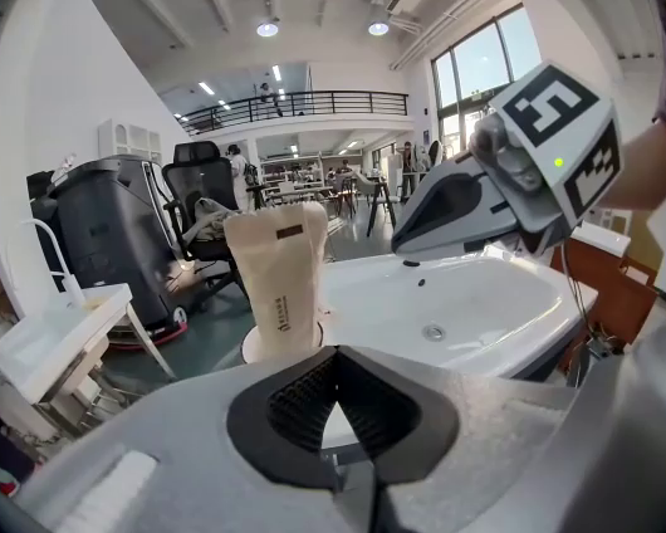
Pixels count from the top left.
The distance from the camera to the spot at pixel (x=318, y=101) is 4.6m.
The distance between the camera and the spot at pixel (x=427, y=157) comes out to 1.9m.
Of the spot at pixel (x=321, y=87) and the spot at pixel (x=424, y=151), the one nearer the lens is the spot at pixel (x=424, y=151).
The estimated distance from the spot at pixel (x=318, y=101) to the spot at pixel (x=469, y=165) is 6.6m.
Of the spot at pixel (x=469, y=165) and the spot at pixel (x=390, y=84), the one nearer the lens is the spot at pixel (x=469, y=165).
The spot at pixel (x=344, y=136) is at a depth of 5.3m.
